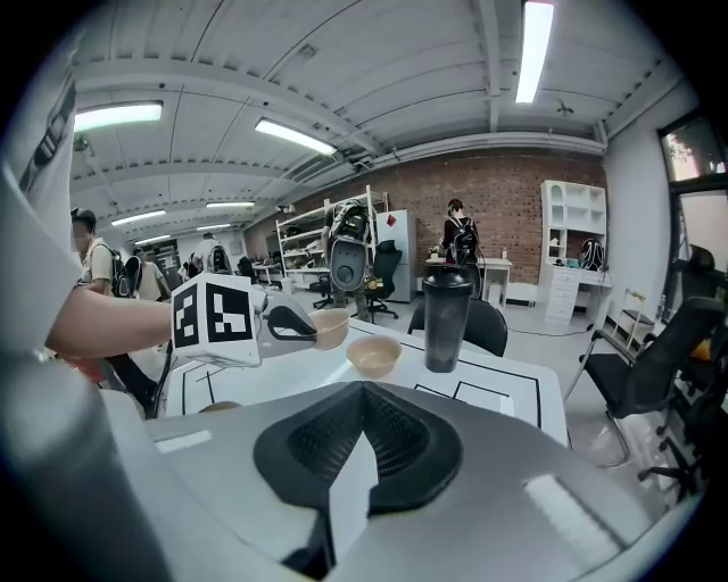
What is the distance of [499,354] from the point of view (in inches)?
21.21

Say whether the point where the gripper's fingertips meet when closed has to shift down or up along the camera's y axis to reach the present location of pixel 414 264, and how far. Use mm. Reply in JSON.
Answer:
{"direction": "up", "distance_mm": 593}

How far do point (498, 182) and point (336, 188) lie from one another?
3.18 m

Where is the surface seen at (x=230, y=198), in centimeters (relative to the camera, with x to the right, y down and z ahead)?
(-355.6, -257.5, 352.4)

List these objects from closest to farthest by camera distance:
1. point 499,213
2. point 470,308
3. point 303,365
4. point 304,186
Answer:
1. point 303,365
2. point 470,308
3. point 499,213
4. point 304,186

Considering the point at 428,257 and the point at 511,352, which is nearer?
the point at 511,352

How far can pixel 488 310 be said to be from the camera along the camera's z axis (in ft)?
2.01

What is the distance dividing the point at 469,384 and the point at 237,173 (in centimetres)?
393.1

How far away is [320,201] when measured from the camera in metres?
3.87

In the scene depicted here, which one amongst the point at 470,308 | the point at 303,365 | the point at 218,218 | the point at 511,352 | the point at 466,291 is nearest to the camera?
the point at 466,291

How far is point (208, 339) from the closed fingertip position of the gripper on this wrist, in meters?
0.12

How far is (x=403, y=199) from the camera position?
9.321 ft

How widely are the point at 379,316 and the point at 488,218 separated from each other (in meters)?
2.28

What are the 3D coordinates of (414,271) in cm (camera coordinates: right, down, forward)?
(88.0, -42.6, 294.9)

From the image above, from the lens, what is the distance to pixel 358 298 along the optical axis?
2.18 meters

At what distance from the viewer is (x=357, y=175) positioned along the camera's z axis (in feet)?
9.93

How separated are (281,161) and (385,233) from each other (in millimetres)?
2468

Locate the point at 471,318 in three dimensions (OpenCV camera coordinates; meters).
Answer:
(0.448, 0.099, 0.652)

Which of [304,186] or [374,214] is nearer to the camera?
[374,214]

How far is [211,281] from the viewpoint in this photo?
0.12m

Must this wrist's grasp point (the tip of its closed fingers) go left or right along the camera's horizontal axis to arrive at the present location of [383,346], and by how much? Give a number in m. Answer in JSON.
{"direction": "right", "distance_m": 0.051}

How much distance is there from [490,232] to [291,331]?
2.99m

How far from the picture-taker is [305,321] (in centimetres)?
26.6

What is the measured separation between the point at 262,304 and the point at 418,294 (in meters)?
3.19

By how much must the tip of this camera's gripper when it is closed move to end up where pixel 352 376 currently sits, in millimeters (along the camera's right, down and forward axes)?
(-20, 120, 238)

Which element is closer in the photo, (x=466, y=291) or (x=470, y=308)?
(x=466, y=291)

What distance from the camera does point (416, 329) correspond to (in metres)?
0.82
